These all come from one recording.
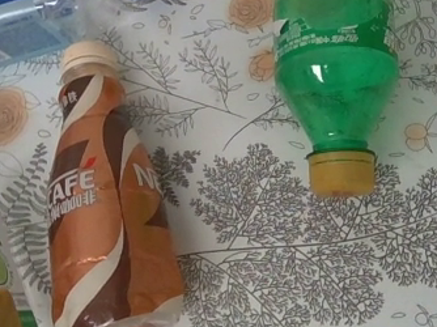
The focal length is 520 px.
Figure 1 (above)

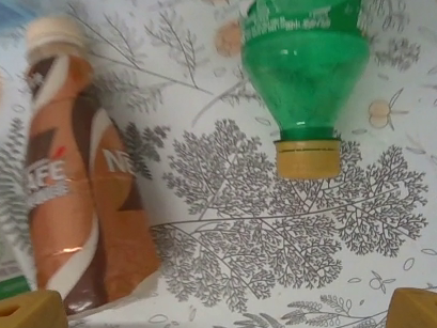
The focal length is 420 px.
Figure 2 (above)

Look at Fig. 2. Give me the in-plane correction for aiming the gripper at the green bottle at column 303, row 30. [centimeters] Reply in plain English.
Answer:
Roughly 3.3 cm right and 4.1 cm up.
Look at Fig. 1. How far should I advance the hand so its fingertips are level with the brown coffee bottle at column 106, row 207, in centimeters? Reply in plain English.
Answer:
Roughly 12.6 cm.
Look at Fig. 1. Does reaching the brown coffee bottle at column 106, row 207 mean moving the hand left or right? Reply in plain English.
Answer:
Left, no doubt.
